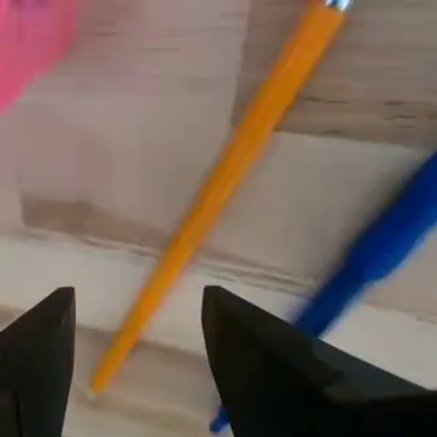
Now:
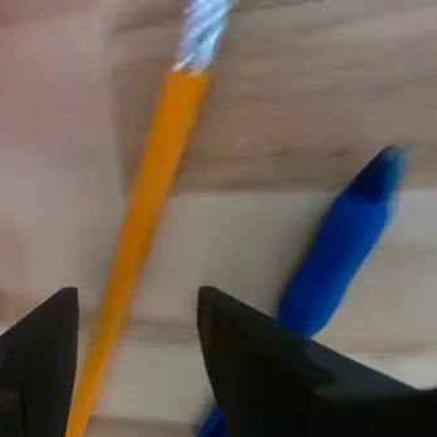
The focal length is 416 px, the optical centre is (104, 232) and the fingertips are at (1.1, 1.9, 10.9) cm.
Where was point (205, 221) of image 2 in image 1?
[300, 161]
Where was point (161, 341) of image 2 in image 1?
[226, 273]
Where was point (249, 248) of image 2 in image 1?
[335, 194]
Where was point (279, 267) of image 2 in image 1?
[358, 217]
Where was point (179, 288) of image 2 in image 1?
[256, 226]
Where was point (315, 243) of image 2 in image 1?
[400, 197]
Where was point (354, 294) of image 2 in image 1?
[423, 251]
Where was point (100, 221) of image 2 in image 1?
[196, 153]
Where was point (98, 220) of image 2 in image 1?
[193, 152]
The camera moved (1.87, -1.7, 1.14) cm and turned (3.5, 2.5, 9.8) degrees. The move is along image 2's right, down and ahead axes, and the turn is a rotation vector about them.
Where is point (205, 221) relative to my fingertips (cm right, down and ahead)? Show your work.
In image 1: (300, 161)
Lens distortion: small
Without the rotation = (300, 161) rotated by (-3.5, -2.5, -9.8) degrees = (264, 158)
Shift in y = 158 - 221 = -63 px
Pixels from centre = 158 - 232 = -74 px
Depth = (focal length × move down - pixels from centre × move ahead) / shift = (416 × (-1.7) - (-74) × 1.14) / (-63) = (-707.2 - (-84.36)) / (-63) = -622.84 / (-63) = 9.9 cm
Right of the camera = (x - centre x) × depth / focal length = (205 - 104) × 9.9 / 416 = 2.4 cm
Down from the camera = (y - centre y) × depth / focal length = (221 - 232) × 9.9 / 416 = -0.3 cm
Offset = (right, down, depth) - fingertips = (2.4, -0.3, 9.9) - (1.1, 1.9, 10.9) = (1.3, -2.2, -1.0) cm
If I closed now, would that point be between the fingertips? no
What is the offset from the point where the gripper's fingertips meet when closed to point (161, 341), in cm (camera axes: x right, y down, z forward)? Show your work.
In image 1: (226, 273)
Lens distortion: small
Without the rotation = (226, 273) rotated by (-3.5, -2.5, -9.8) degrees = (215, 278)
Shift in y = 278 - 341 = -63 px
Pixels from centre = 278 - 232 = 46 px
Depth = (focal length × move down - pixels from centre × move ahead) / shift = (416 × (-1.7) - 46 × 1.14) / (-63) = (-707.2 - 52.44) / (-63) = -759.64 / (-63) = 12.1 cm
Right of the camera = (x - centre x) × depth / focal length = (161 - 104) × 12.1 / 416 = 1.7 cm
Down from the camera = (y - centre y) × depth / focal length = (341 - 232) × 12.1 / 416 = 3.2 cm
Offset = (right, down, depth) - fingertips = (1.7, 3.2, 12.1) - (1.1, 1.9, 10.9) = (0.6, 1.3, 1.2) cm
If I closed now, would that point be between the fingertips? maybe
